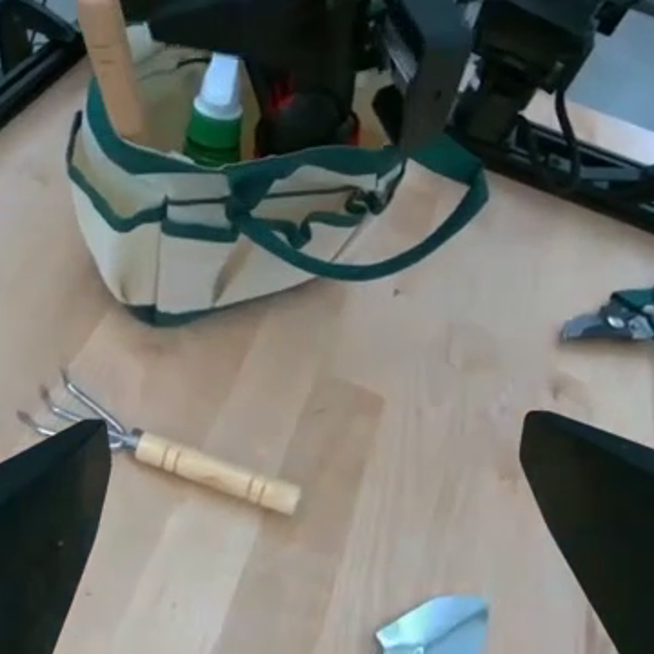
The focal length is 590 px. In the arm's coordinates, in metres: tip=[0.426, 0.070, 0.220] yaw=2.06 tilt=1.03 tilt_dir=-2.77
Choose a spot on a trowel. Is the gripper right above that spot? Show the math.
Trowel: at (440, 627)
Where the gripper would land: (190, 652)
Gap right in the picture ≈ 0.127 m
Gap up in the picture ≈ 0.015 m
Picture right, in the arm's axes = (cos(yaw), sin(yaw)) = (cos(2.06), sin(2.06)) = (-0.470, 0.883)
Picture up, in the arm's axes = (-sin(yaw), cos(yaw)) = (-0.883, -0.470)
Move = gap right × picture right + gap up × picture up = 0.127 × (-0.470, 0.883) + 0.015 × (-0.883, -0.470) = (-0.073, 0.105) m
Target = tip + move = (0.426, 0.070) + (-0.073, 0.105) = (0.353, 0.175) m
Length of the move = √((-0.073)² + 0.105²) = 0.128 m
Lined up (within 0.02 m)? 0.128 ≥ 0.02, so no
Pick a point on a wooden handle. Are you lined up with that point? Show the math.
Wooden handle: at (162, 453)
Where the gripper would land: (190, 652)
Gap right in the picture ≈ -0.024 m
Gap up in the picture ≈ 0.095 m
Picture right, in the arm's axes = (cos(yaw), sin(yaw)) = (cos(2.06), sin(2.06)) = (-0.470, 0.883)
Picture up, in the arm's axes = (-sin(yaw), cos(yaw)) = (-0.883, -0.470)
Move = gap right × picture right + gap up × picture up = -0.024 × (-0.470, 0.883) + 0.095 × (-0.883, -0.470) = (-0.073, -0.066) m
Target = tip + move = (0.426, 0.070) + (-0.073, -0.066) = (0.353, 0.004) m
Length of the move = √((-0.073)² + (-0.066)²) = 0.098 m
Lined up (within 0.02 m)? 0.098 ≥ 0.02, so no
